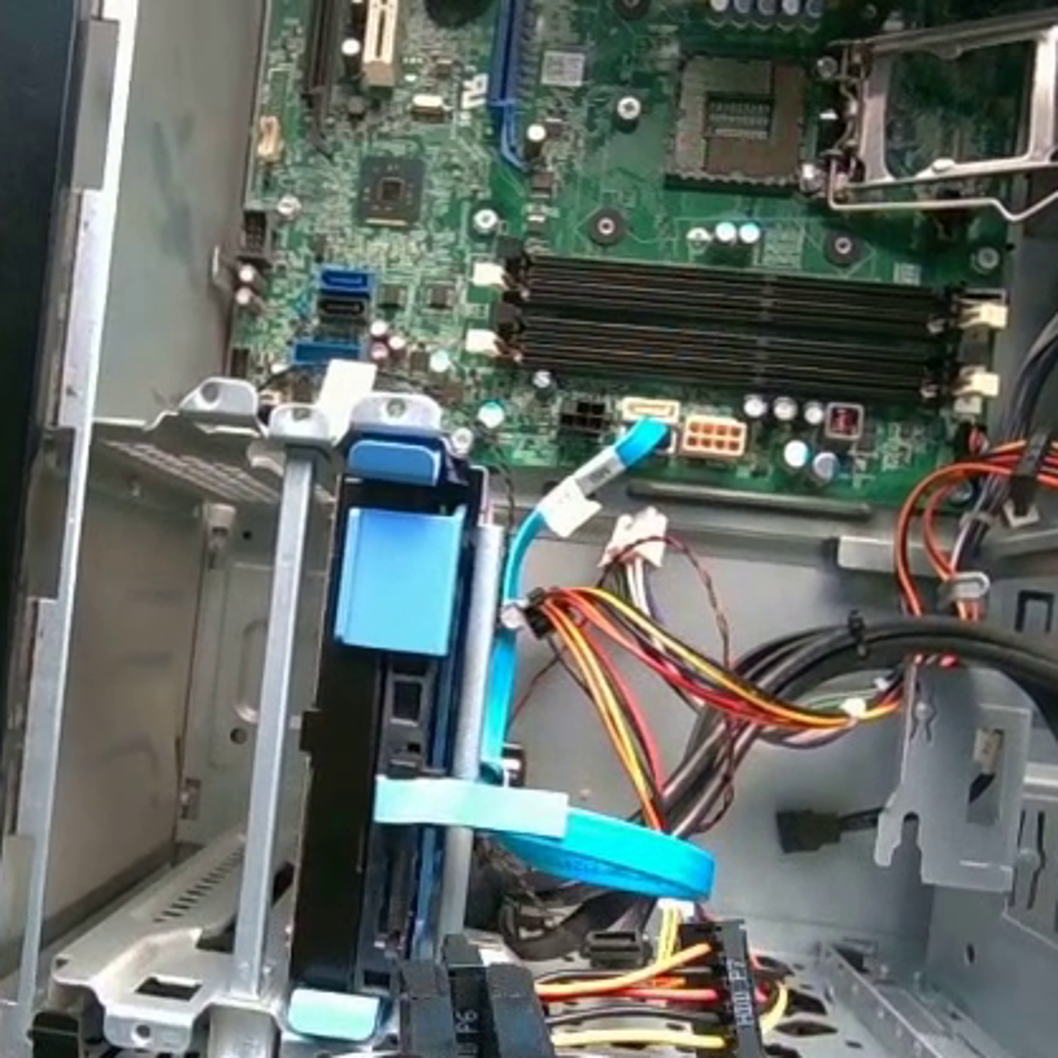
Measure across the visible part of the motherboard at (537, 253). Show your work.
Physical size: about 24.1 cm
Opposite edges: (239, 253), (1006, 253)
Size in the image = 1006 - 239 = 767 px
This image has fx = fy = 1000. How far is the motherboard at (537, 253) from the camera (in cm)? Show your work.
Depth = focal length * physical size / size in the image = 1000 * 24.1 / 767 = 31.4 cm
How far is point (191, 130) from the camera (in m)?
0.285
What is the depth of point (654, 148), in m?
0.320
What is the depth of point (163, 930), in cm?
23.1
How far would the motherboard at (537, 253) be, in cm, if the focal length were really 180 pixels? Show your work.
Depth = focal length * physical size / size in the image = 180 * 24.1 / 767 = 5.7 cm
